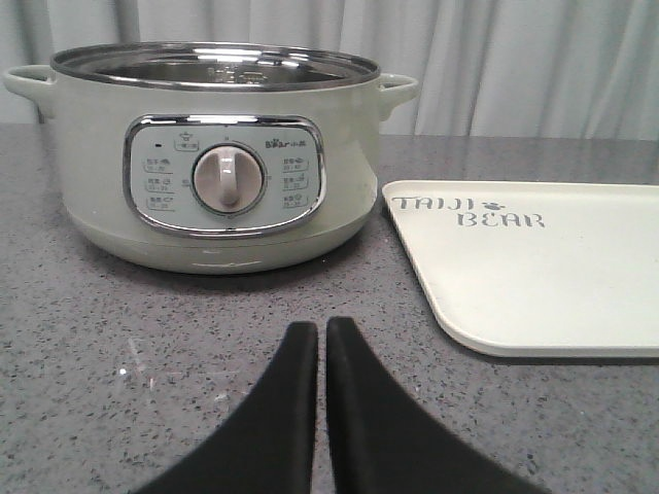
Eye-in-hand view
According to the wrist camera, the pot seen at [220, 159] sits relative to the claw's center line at 0.001 metres up.
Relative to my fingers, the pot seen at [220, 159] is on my left.
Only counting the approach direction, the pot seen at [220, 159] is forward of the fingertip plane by 0.181 metres.
